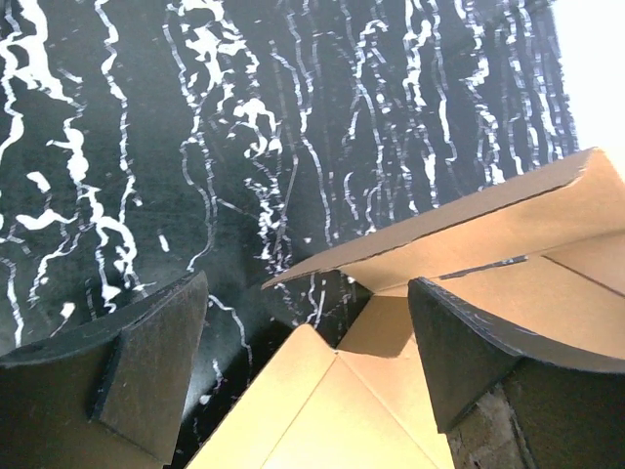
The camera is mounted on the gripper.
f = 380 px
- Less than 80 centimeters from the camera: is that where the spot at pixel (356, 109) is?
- Yes
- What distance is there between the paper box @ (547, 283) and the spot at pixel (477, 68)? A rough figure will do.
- Approx. 34 centimeters
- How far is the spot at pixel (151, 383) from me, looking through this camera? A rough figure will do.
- Approx. 10 centimeters
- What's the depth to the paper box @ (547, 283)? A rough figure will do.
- Approx. 22 centimeters
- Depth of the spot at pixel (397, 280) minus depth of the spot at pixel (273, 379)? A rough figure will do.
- Approx. 6 centimeters
